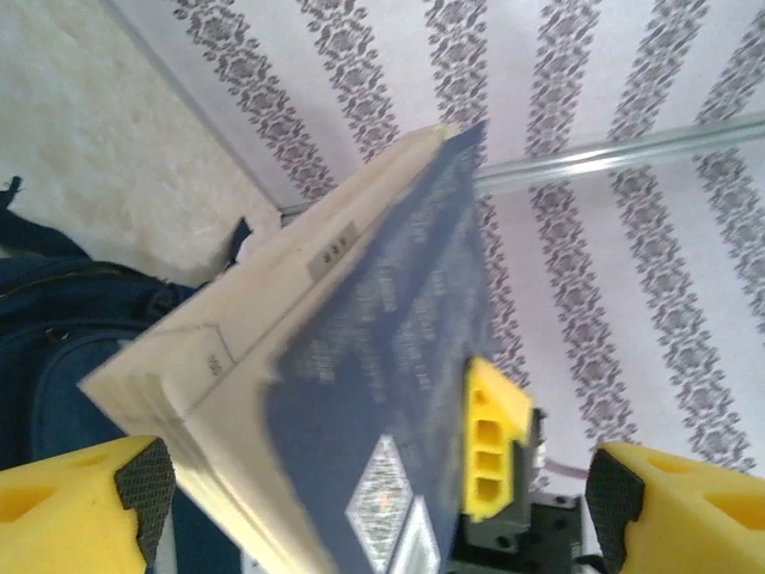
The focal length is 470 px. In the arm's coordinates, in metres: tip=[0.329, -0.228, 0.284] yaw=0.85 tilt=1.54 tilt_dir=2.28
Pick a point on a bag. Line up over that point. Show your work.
Bag: at (60, 347)
Going straight down, the gripper lands at: (245, 478)
Gap right in the image ≈ 0.046 m (as if seen from straight overhead; perspective puts the point's pixel left of the landing spot)
Gap up in the image ≈ 0.127 m
Image right, in the arm's axes = (cos(yaw), sin(yaw)) = (cos(0.85), sin(0.85)) = (0.660, 0.751)
Image up, in the arm's axes = (-sin(yaw), cos(yaw)) = (-0.751, 0.660)
Move = gap right * image right + gap up * image up = 0.046 * (0.660, 0.751) + 0.127 * (-0.751, 0.660) = (-0.065, 0.118) m
New position = tip + move = (0.329, -0.228) + (-0.065, 0.118) = (0.264, -0.110) m
Length of the move = sqrt((-0.065)^2 + 0.118^2) = 0.135 m
Already lined up (within 0.02 m)? 0.135 >= 0.02, so no
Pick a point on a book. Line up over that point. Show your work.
Book: at (359, 359)
Going straight down, the gripper lands at: (245, 478)
Gap right in the image ≈ 0.004 m
Gap up in the image ≈ 0.035 m
Image right, in the arm's axes = (cos(yaw), sin(yaw)) = (cos(0.85), sin(0.85)) = (0.660, 0.751)
Image up, in the arm's axes = (-sin(yaw), cos(yaw)) = (-0.751, 0.660)
Move = gap right * image right + gap up * image up = 0.004 * (0.660, 0.751) + 0.035 * (-0.751, 0.660) = (-0.024, 0.026) m
New position = tip + move = (0.329, -0.228) + (-0.024, 0.026) = (0.305, -0.202) m
Length of the move = sqrt((-0.024)^2 + 0.026^2) = 0.035 m
Already lined up (within 0.02 m)? 0.035 >= 0.02, so no
